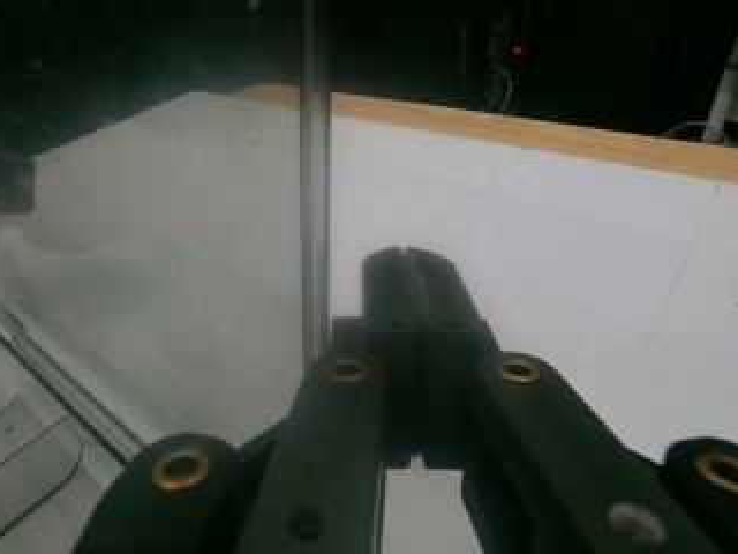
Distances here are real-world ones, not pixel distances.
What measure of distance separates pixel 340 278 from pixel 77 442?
0.137 m

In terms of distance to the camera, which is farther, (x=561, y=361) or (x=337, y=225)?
(x=337, y=225)

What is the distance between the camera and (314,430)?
0.062 m

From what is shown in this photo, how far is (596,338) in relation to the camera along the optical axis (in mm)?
211

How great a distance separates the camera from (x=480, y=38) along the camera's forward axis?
4.894 feet

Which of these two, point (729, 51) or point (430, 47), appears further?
point (430, 47)

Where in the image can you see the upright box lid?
[162, 266]

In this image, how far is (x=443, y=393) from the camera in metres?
0.079

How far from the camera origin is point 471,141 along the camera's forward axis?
37.9 centimetres

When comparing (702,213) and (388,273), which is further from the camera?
(702,213)

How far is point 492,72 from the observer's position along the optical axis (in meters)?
1.540

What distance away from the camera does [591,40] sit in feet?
4.426

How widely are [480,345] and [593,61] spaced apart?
1544mm

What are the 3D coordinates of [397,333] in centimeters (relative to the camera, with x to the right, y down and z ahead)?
(0.5, 0.9, 8.0)

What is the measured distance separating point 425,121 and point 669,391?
0.307 m

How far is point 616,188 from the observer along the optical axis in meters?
0.305

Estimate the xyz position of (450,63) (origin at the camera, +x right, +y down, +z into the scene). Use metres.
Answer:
(0.251, -0.653, 1.533)

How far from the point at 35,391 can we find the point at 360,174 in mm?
233
